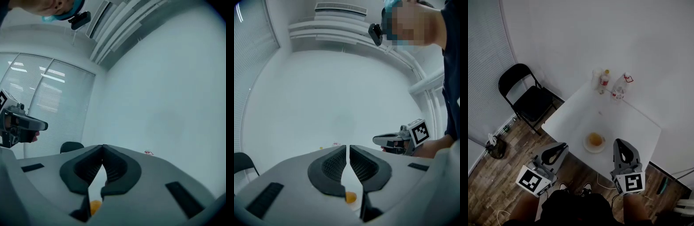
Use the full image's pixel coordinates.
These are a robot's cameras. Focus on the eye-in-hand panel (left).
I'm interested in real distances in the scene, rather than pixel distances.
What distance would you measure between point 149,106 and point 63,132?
141.6cm

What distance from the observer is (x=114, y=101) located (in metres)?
1.094

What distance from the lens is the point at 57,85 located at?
1039mm

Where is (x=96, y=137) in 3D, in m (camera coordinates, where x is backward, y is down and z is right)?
(-1.228, 0.481, -0.306)

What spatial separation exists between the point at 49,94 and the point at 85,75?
0.950m

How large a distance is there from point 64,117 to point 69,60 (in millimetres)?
1445

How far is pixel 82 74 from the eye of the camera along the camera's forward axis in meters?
1.402

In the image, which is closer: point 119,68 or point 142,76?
point 142,76

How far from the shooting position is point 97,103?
1.534 m

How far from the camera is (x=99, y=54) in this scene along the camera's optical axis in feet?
4.491

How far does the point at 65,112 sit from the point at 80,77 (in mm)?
902

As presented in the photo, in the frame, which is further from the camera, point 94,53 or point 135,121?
point 94,53

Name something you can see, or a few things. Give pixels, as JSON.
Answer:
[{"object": "food", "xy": [95, 205]}]

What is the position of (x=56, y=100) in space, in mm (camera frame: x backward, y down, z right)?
(-1020, -258, -1105)

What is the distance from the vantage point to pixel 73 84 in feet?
4.088

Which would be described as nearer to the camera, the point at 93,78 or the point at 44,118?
the point at 44,118

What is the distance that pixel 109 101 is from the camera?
4.044 feet

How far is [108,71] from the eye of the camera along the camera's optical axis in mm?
1752
